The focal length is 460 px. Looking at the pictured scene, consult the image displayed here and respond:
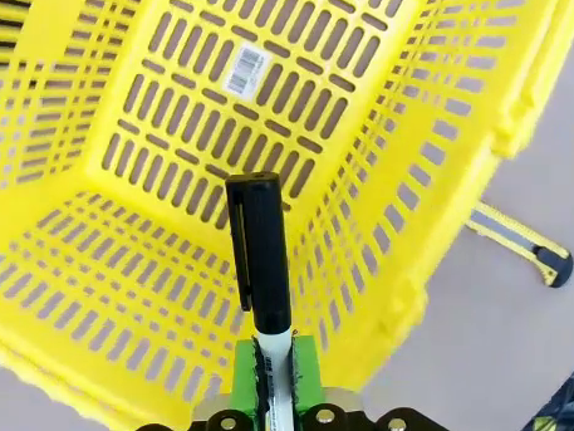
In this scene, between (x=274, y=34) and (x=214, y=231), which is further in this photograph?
(x=214, y=231)

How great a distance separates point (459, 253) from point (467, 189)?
22.1 cm

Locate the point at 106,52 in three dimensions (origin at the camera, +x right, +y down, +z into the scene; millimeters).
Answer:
(-131, -122, 302)

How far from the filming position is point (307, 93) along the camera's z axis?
1.116 ft

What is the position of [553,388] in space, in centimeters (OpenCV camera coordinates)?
(29.8, 18.6, 41.6)

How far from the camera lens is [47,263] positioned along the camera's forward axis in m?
0.266

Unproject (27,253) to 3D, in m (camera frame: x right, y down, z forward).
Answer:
(-0.170, 0.024, 0.263)

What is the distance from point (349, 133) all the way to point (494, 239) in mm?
155

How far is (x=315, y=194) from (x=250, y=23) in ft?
0.464

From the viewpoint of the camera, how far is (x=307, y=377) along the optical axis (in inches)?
4.92

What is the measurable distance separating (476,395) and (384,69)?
1.089ft

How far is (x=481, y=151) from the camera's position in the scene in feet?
0.544

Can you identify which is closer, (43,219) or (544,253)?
(43,219)

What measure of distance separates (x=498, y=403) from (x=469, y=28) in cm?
38.6

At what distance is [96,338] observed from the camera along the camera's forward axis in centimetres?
24.0

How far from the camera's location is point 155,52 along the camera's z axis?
0.335 meters

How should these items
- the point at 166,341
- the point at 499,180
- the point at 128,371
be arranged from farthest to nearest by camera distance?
the point at 499,180, the point at 166,341, the point at 128,371

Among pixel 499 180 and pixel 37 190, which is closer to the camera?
pixel 37 190

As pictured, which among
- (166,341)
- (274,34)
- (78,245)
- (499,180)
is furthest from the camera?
(499,180)

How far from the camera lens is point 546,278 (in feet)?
1.208

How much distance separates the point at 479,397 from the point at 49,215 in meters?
0.439

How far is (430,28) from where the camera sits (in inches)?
10.57

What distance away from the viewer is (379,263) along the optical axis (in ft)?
0.678
